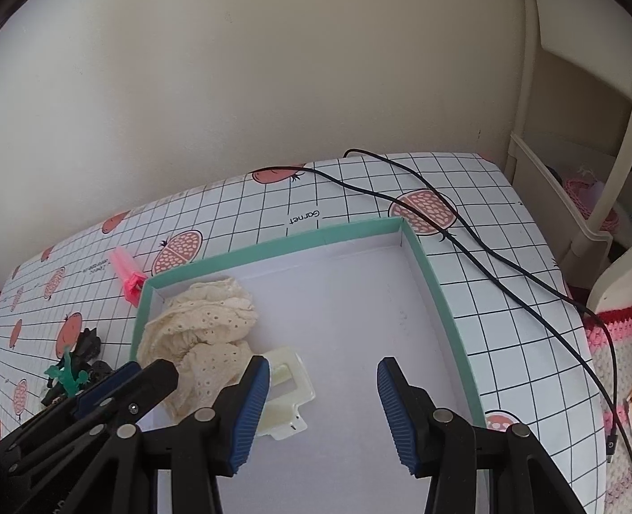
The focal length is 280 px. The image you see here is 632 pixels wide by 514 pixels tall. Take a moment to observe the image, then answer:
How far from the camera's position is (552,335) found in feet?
0.481

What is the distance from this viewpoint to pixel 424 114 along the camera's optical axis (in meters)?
0.335

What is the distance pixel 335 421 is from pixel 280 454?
41 mm

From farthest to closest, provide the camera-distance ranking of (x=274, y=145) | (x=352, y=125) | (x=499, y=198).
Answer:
(x=274, y=145), (x=352, y=125), (x=499, y=198)

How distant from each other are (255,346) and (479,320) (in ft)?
0.541

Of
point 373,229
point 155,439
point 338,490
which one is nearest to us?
point 155,439

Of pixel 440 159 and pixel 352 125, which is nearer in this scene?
pixel 440 159

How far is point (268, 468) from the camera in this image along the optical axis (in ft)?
0.433

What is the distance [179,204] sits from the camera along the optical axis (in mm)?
335

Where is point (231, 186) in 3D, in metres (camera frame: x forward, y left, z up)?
(0.329, 0.105, 0.090)

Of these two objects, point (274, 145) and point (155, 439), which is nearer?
point (155, 439)

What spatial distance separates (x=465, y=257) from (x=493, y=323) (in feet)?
0.202

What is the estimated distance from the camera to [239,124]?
36.0 centimetres

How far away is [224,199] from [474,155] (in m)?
0.318

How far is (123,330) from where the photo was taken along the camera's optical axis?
0.226 meters

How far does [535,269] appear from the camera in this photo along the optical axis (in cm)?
18.4

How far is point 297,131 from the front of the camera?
0.370 meters

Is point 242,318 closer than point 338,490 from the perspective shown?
No

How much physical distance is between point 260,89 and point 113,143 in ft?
0.906

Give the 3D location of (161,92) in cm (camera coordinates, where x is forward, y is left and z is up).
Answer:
(30.5, 22.2, 24.8)

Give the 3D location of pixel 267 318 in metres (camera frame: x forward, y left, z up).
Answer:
(0.201, 0.036, -0.046)

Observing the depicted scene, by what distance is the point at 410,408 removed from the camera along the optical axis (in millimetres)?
68

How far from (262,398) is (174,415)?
83mm
